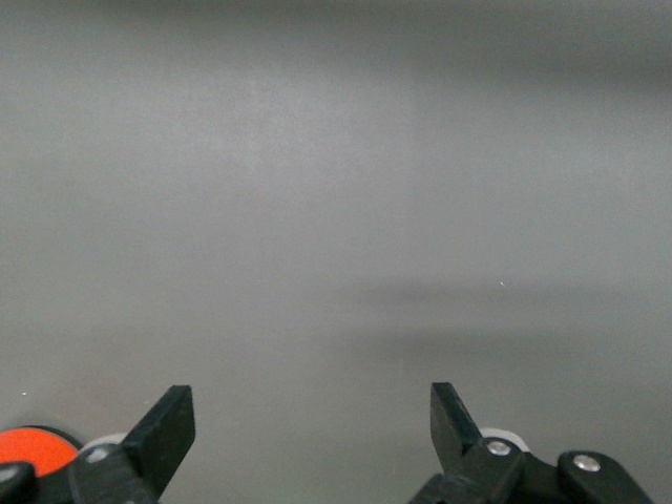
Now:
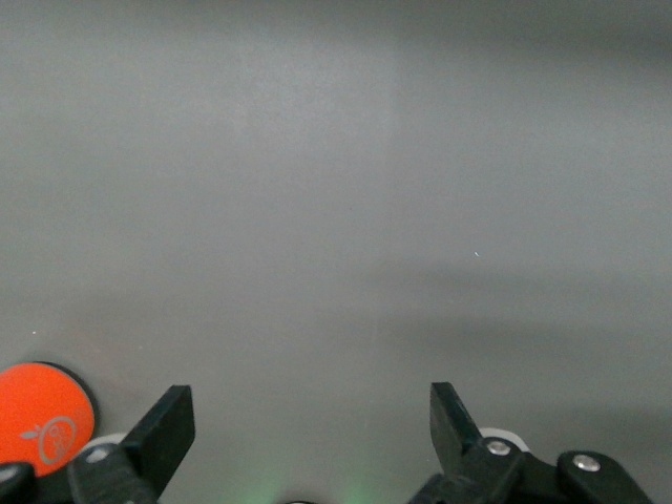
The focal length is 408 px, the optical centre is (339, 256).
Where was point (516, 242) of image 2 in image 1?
[540, 270]
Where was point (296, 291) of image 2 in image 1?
[316, 332]
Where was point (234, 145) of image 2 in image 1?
[247, 182]
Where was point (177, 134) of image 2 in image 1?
[186, 173]
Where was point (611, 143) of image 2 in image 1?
[628, 168]
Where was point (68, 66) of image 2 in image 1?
[67, 106]
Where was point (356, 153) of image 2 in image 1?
[375, 187]
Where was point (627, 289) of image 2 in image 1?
[653, 312]
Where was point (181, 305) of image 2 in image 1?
[191, 353]
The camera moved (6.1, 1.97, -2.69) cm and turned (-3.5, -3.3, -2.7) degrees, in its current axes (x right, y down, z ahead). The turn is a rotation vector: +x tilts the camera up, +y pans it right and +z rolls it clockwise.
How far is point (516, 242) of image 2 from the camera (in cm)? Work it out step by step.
In image 1: (540, 270)
Lens distortion: small
Without the rotation = (540, 270) rotated by (3.5, 3.3, 2.7) degrees = (570, 255)
Shift in x = 570 - 516 = 54 px
Pixels from centre = 570 - 339 = 231 px
Depth = (focal length · move right - pixels from centre · move ahead) / shift = (408 · 6.1 - 231 · (-2.69)) / 54 = (2488.8 - (-621.39)) / 54 = 3110.19 / 54 = 57.6 cm
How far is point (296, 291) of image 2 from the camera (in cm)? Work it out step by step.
In image 1: (316, 332)
Lens distortion: small
Without the rotation = (316, 332) rotated by (3.5, 3.3, 2.7) degrees = (337, 306)
Shift in x = 337 - 296 = 41 px
Pixels from centre = 337 - 339 = -2 px
Depth = (focal length · move right - pixels from centre · move ahead) / shift = (408 · 6.1 - (-2) · (-2.69)) / 41 = (2488.8 - 5.38) / 41 = 2483.42 / 41 = 60.6 cm
